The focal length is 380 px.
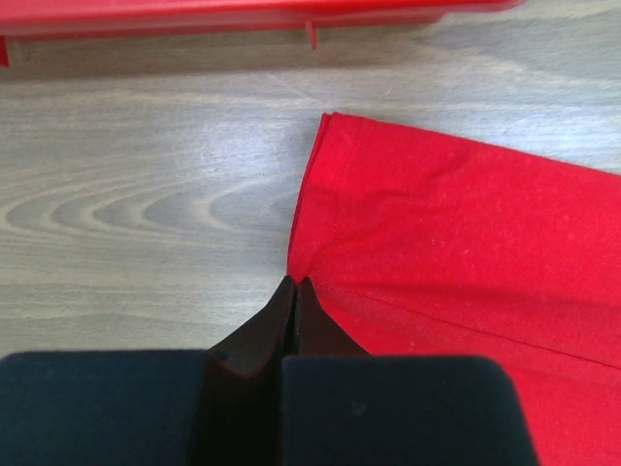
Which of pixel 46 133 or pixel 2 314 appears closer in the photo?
pixel 46 133

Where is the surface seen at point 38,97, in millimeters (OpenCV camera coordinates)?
(-138, -70, 189)

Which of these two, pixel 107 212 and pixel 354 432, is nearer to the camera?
pixel 354 432

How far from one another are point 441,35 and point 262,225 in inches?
4.83

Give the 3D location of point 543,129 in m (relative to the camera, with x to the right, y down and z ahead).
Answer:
(0.109, -0.051, 0.177)

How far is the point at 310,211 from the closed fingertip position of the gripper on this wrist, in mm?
49

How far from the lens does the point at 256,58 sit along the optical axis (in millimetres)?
179

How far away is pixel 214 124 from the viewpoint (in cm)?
18.6

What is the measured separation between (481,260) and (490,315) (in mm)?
29

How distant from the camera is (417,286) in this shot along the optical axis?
18.8cm

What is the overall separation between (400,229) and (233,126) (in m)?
0.096

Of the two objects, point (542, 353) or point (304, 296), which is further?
point (542, 353)

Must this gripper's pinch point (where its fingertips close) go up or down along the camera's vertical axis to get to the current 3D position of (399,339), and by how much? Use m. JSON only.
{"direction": "down", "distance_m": 0.033}

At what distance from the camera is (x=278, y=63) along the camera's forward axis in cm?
17.8

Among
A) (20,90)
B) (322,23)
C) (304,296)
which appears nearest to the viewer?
(304,296)

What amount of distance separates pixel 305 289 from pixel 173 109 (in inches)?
4.73

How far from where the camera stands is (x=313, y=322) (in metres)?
0.096

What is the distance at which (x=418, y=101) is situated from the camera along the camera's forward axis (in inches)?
7.02

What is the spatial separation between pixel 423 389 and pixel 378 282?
0.523ft

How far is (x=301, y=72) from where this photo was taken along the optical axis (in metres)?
0.179

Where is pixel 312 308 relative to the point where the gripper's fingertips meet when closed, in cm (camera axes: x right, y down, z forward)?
(0.6, 0.1, -4.2)

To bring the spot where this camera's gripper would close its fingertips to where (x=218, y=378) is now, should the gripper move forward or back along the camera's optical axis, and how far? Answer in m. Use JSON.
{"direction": "back", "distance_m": 0.109}

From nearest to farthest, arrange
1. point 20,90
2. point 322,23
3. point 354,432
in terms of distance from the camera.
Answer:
point 354,432 → point 322,23 → point 20,90

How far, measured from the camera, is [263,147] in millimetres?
187

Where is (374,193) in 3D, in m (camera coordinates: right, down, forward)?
(0.029, -0.021, 0.182)

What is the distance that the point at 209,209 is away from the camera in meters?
0.195

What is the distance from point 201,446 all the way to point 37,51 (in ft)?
0.729
